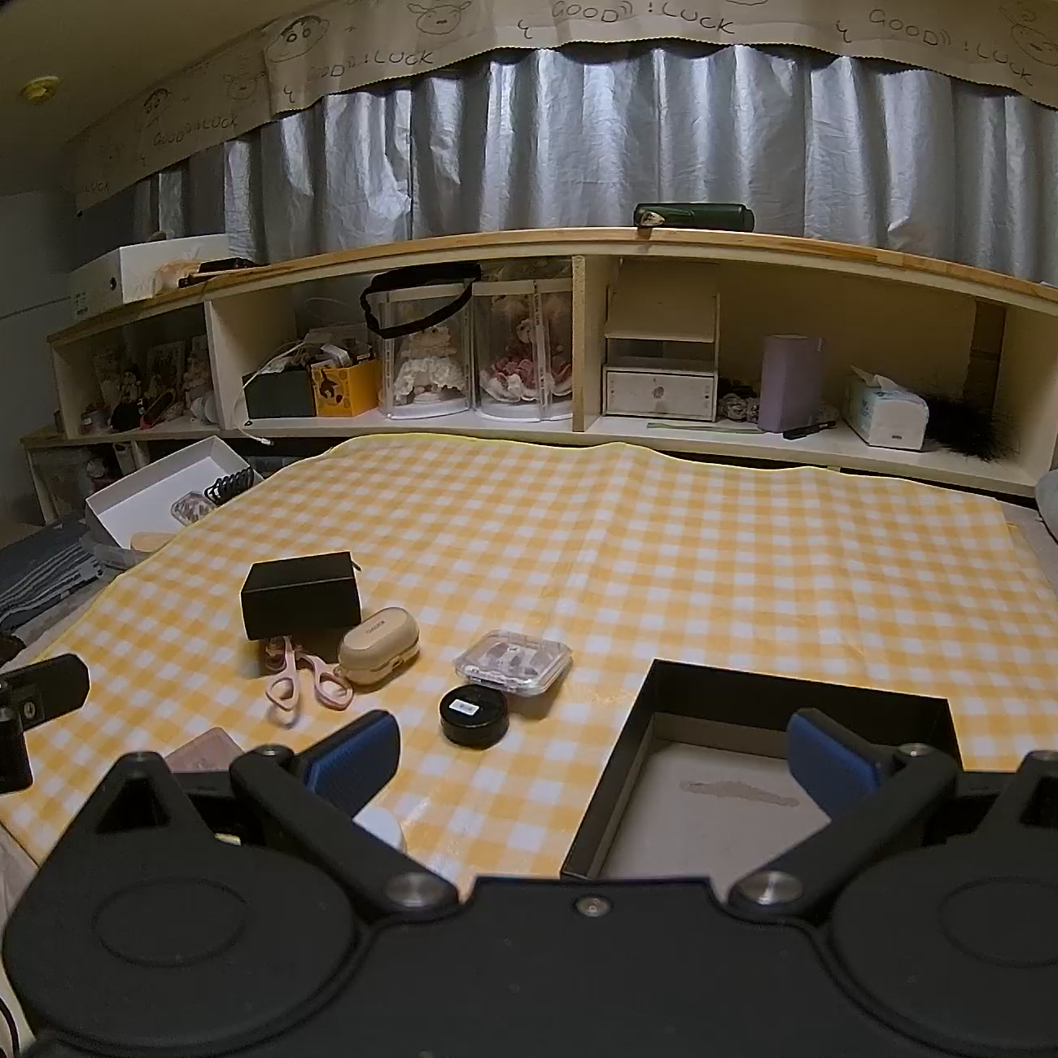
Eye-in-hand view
Operator: Between the scissors and the image centre, which has the smaller pixel x-coordinate, the centre or the object?
Robot: the object
Operator: Is the scissors lost if only the right half of the frame is kept?
Robot: yes
Operator: Would tapping the open black tray located at (795, 692) from the left move it closer to the middle of the image?
Robot: no
Operator: In a top-bottom mirrored copy of this photo, which side shows the open black tray located at (795, 692), left or right?
Robot: right
